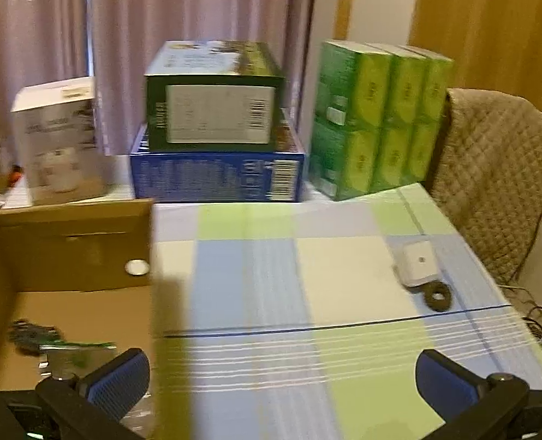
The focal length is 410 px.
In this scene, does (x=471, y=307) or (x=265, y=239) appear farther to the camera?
(x=265, y=239)

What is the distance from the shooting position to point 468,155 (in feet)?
2.745

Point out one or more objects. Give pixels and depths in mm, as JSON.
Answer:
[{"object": "cardboard box", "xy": [38, 241], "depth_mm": 426}, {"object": "white cube", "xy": [420, 258], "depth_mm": 536}]

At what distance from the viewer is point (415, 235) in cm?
65.1

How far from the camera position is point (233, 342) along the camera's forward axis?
0.446 m

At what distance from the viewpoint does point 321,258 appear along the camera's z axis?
0.582 m

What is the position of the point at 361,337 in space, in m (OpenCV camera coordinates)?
(0.109, 0.140, 0.465)

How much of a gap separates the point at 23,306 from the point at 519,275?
1.233 metres

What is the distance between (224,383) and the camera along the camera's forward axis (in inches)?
15.74

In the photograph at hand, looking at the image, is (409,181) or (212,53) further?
(409,181)

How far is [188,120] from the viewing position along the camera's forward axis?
587 millimetres

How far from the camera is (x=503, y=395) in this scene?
76 millimetres

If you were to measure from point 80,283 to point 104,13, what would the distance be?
1261 millimetres

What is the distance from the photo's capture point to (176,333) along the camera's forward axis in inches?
17.66

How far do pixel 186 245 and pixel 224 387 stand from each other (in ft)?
0.794

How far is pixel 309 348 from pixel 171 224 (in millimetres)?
296

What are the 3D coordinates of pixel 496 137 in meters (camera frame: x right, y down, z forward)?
(0.518, -0.202, 0.826)

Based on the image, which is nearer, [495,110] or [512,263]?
[495,110]
